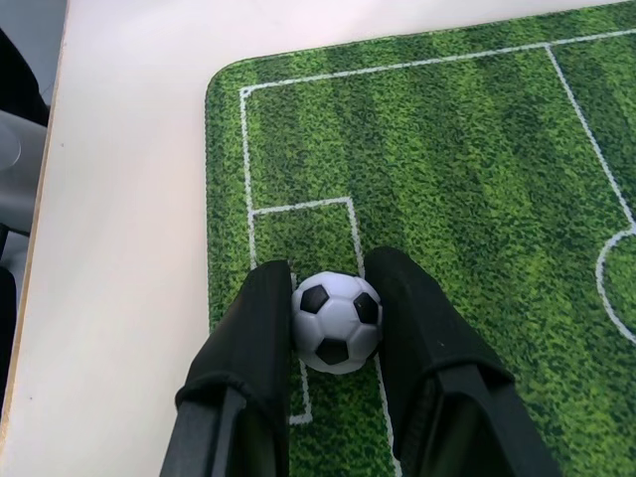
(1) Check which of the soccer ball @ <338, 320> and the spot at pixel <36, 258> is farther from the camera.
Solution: The spot at pixel <36, 258>.
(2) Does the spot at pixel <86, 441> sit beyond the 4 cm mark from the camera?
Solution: Yes.
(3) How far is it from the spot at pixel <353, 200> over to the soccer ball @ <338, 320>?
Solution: 4.6 cm.
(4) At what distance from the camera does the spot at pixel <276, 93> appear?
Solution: 13.0 cm.
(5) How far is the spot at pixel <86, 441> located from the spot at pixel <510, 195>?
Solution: 13.1 cm.
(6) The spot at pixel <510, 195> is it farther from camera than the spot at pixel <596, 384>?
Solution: Yes.
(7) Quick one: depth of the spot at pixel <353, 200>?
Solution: 11.5 cm.
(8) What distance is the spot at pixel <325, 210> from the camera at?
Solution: 11.3 cm.
